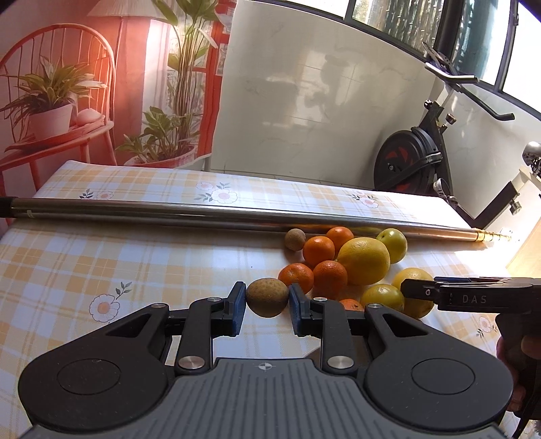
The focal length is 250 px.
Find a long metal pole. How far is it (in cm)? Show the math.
Location: (138, 212)
Edge pixels: (254, 230), (255, 208)
Size in the image = √((255 − 254)² + (230 − 208)²) = 22 px
True size ≈ 2.6 cm
Depth = focal length × true size ÷ size in the image = 250 × 2.6 ÷ 22 = 29.5 cm
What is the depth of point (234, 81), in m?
1.11
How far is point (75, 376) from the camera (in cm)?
4.3
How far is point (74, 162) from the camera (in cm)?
37.5
